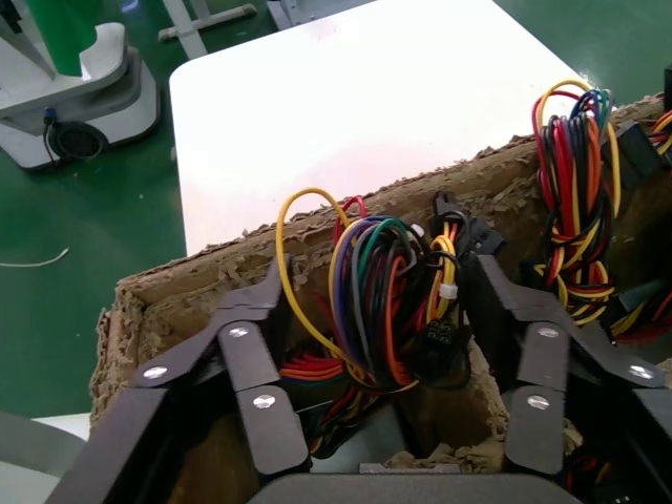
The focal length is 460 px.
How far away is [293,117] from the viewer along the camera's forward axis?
678 millimetres

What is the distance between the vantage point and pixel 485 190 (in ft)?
0.620

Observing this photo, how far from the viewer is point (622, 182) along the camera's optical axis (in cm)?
18.0

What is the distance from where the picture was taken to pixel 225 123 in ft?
2.345

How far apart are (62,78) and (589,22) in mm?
1556

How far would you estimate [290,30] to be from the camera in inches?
32.20

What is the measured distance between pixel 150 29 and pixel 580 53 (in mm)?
1771

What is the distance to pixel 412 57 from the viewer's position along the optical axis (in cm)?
68.4

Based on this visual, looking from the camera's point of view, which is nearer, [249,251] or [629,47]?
[249,251]

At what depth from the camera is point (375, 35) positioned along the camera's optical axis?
0.742 metres

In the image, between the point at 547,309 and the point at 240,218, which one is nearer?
the point at 547,309

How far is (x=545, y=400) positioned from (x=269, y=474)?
53mm

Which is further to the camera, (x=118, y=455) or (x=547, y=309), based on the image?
(x=547, y=309)

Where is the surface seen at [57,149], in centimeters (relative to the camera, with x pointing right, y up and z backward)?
(-89.3, 32.8, -149.9)

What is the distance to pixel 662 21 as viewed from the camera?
123.5 cm

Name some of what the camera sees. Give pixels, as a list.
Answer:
- power supply (369, 419)

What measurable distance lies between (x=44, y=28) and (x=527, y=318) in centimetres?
130.9

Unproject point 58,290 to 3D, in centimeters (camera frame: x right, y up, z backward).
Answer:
(-77.3, -10.7, -129.8)
